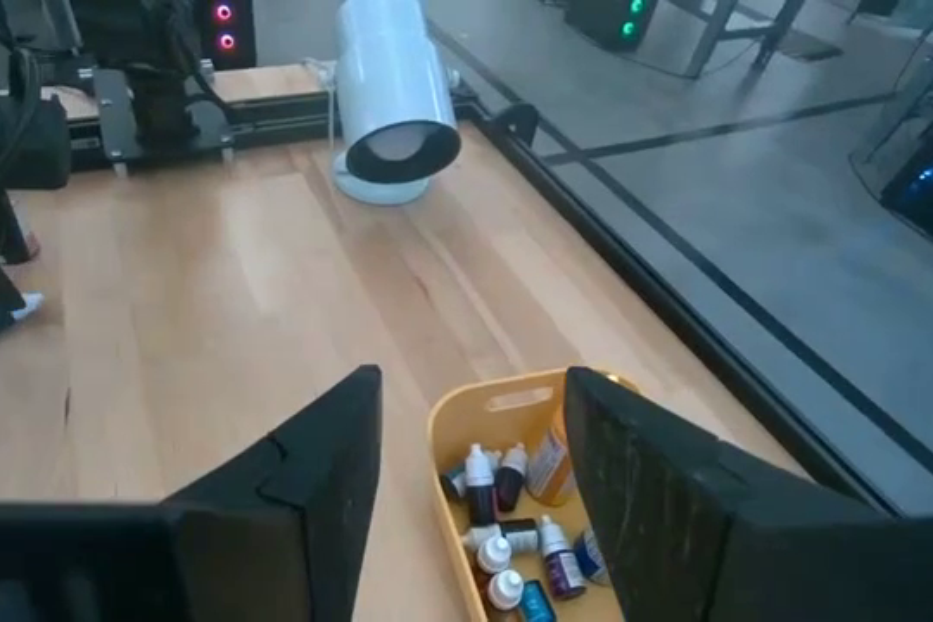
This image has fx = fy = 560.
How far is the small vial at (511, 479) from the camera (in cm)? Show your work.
Real size ≈ 4.1 cm
Endpoints: (511, 448), (511, 510)
Size in pixels = 510 - 448 = 62 px
Distance = focal length × real size / size in pixels = 560 × 4.1 / 62 = 37.0 cm
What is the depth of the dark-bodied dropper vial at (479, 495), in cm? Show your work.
Real size ≈ 4.7 cm
Endpoints: (476, 444), (482, 523)
Size in pixels = √((482 - 476)² + (523 - 444)²) = 79 px
Distance = focal length × real size / size in pixels = 560 × 4.7 / 79 = 33.3 cm
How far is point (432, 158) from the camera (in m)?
0.539
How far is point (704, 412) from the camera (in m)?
0.444
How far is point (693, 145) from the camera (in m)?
2.638
